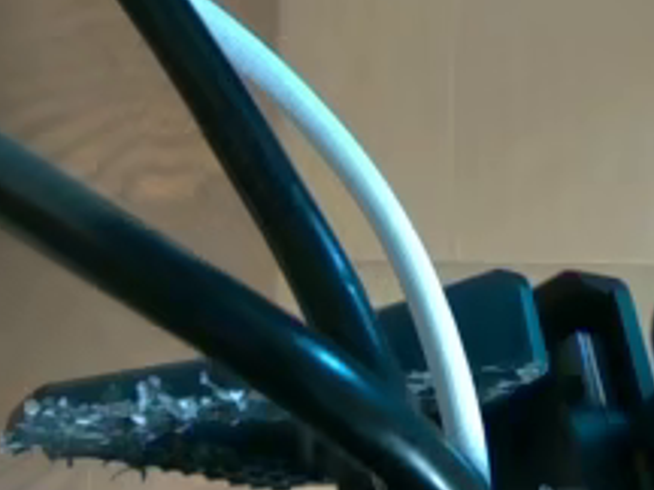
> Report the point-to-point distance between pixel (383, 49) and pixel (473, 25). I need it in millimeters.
89
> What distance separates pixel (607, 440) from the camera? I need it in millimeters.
168
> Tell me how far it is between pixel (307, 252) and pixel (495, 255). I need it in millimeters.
828
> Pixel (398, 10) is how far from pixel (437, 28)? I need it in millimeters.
42
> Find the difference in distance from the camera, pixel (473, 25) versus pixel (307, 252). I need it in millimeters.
808
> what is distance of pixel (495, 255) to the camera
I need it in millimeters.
901
